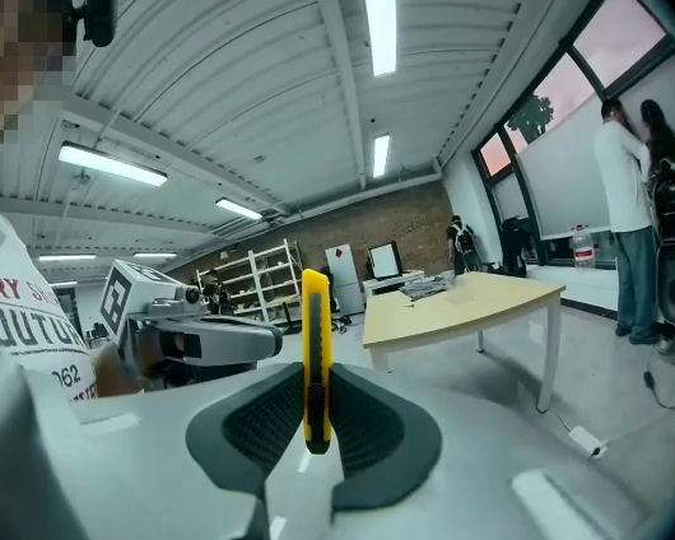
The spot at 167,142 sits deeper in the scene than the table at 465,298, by 0.46 m.
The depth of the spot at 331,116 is 2.08 m.
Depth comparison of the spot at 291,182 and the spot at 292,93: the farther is the spot at 291,182.
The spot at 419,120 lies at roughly 2.46 m from the camera.
